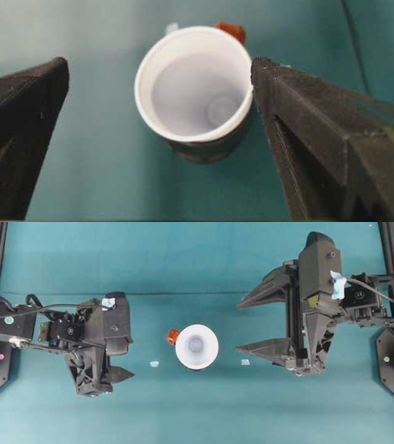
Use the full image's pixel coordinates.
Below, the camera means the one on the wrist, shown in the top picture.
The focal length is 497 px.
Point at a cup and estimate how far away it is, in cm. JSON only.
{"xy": [193, 84], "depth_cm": 38.0}
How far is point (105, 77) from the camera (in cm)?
42.4
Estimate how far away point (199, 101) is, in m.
0.392
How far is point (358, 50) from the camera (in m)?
0.418
